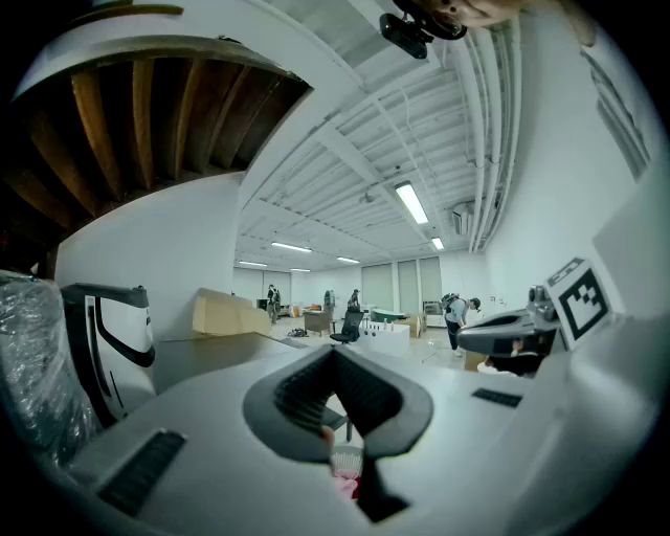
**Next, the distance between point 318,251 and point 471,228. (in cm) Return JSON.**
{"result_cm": 402}

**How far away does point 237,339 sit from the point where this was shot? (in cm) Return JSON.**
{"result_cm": 76}

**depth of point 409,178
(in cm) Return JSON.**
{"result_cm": 185}

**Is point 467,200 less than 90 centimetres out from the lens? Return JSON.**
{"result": false}

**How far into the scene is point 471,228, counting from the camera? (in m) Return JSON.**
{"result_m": 2.75}

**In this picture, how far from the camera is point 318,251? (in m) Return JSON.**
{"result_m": 4.76}

